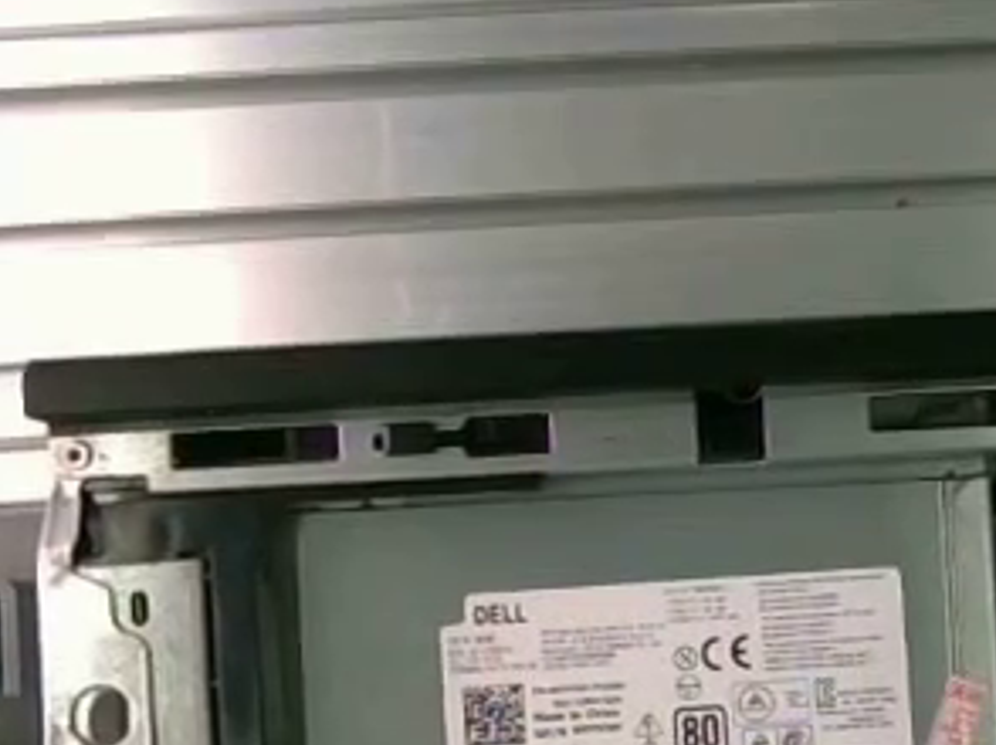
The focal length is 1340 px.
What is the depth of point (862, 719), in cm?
22.3
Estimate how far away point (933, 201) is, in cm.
38.6
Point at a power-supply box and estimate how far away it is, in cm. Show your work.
Position in the image: (655, 739)
Edge pixels: (307, 735), (987, 698)
Apparent span = √((987 - 307)² + (735 - 698)²) = 681 px
Real span ≈ 11.3 cm
Distance from the camera = focal length · real span / apparent span = 1340 · 11.3 / 681 = 22.2 cm
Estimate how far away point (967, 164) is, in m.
0.386
